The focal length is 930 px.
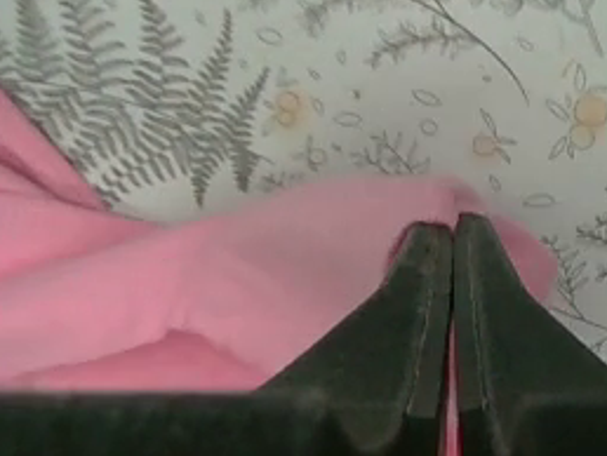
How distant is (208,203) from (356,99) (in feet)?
0.237

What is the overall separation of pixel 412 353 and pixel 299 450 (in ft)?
0.179

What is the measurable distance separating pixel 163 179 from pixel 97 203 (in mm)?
29

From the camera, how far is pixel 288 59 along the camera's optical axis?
1.192 feet

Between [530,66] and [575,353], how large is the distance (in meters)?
0.266

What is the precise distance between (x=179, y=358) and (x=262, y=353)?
0.131 ft

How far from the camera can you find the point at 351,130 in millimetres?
359

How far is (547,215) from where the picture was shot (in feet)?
1.120

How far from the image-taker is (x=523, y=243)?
34.1 cm

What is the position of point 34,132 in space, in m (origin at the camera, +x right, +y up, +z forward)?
(-0.107, 0.040, 0.394)

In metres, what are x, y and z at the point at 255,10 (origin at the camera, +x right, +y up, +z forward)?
(-0.019, 0.086, 0.365)

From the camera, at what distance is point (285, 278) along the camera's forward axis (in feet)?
1.124

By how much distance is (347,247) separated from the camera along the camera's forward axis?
337mm

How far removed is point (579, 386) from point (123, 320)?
0.297 meters

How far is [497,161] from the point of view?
0.345 metres

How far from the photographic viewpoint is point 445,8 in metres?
0.344

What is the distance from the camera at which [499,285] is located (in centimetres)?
10.9

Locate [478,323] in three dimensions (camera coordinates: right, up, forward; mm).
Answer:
(19, -10, 98)
